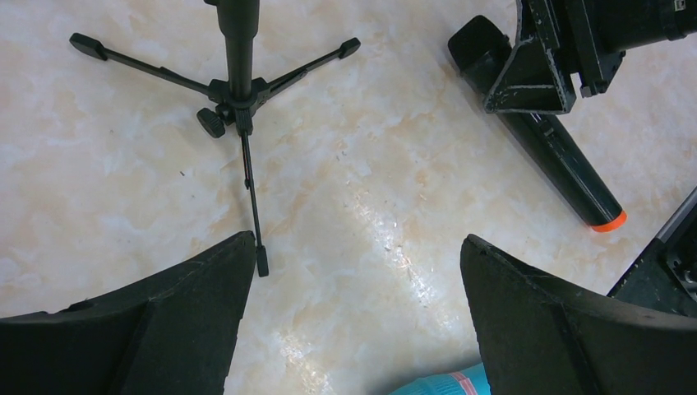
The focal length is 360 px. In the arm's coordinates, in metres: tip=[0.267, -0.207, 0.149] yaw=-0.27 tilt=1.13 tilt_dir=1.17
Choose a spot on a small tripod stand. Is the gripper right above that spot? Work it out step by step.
Small tripod stand: pixel (240, 95)
Going straight down, the gripper lands at: (307, 262)
Error right in the picture ≈ -0.056 m
Error up in the picture ≈ 0.104 m
Picture right, in the arm's axes = (cos(yaw), sin(yaw)) = (cos(-0.27), sin(-0.27)) = (0.964, -0.267)
Picture up, in the arm's axes = (-sin(yaw), cos(yaw)) = (0.267, 0.964)
Move = error right * picture right + error up * picture up = -0.056 * (0.964, -0.267) + 0.104 * (0.267, 0.964) = (-0.026, 0.115) m
Target = tip + move = (0.267, -0.207) + (-0.026, 0.115) = (0.241, -0.092) m
Length of the move = sqrt((-0.026)^2 + 0.115^2) = 0.118 m
Lined up (within 0.02 m)? 0.118 >= 0.02, so no
